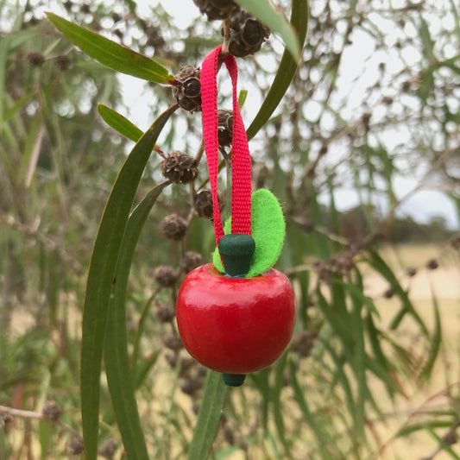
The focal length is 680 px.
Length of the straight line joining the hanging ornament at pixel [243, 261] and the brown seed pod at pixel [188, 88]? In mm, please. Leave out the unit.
57

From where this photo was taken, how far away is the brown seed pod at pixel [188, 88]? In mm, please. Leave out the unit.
208

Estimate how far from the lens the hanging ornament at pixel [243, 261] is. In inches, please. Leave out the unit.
8.5

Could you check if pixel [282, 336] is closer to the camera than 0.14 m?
Nope.

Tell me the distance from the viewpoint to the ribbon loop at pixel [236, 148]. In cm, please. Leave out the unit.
21.4

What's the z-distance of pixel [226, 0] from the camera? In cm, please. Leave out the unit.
17.8

